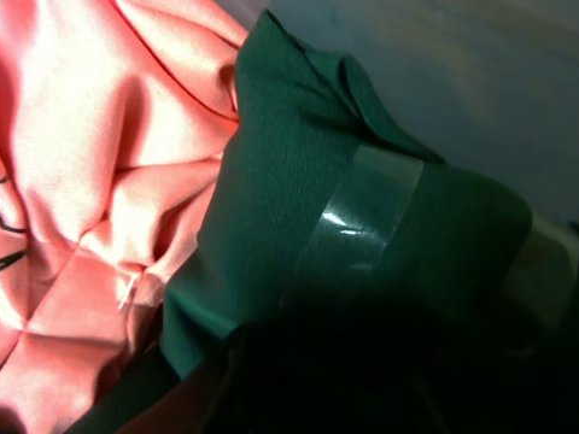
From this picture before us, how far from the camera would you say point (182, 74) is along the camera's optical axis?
3.44 inches

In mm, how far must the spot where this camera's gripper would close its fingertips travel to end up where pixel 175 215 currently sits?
51

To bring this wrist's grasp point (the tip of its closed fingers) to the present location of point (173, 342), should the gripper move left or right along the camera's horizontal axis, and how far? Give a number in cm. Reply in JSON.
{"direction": "left", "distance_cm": 3.7}

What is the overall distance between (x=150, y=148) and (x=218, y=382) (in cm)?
5.6

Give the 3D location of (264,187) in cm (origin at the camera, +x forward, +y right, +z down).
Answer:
(7.8, -0.5, -0.6)

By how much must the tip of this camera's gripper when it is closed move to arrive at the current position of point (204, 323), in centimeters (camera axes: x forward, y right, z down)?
(0.2, -2.8, -0.9)

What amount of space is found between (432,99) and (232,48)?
0.230ft

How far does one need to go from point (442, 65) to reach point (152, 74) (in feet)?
0.30

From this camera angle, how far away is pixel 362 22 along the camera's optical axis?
128 millimetres

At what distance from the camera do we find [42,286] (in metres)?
0.10

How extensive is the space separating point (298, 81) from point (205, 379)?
5.6 centimetres

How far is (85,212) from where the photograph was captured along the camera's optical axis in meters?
0.10

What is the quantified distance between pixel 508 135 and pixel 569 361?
7.6cm

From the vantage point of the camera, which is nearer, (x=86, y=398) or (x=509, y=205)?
(x=509, y=205)

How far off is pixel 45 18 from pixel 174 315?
71 mm

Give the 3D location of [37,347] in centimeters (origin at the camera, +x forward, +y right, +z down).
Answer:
(9.9, -6.0, 3.1)

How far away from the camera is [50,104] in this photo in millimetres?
87

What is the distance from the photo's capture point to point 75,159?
0.296 ft

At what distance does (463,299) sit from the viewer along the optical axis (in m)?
0.07

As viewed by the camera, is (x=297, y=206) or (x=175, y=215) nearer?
(x=297, y=206)

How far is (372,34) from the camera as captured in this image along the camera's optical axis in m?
0.13

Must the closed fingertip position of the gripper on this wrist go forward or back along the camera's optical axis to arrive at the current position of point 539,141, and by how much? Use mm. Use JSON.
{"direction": "forward", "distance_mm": 25}

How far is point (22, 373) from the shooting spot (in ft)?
0.32

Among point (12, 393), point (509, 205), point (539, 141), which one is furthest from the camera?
point (539, 141)

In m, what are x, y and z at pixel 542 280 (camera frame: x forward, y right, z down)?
(0.069, 0.047, 0.012)

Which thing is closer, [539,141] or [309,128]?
[309,128]

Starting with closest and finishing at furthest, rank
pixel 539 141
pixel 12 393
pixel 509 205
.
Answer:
pixel 509 205 < pixel 12 393 < pixel 539 141
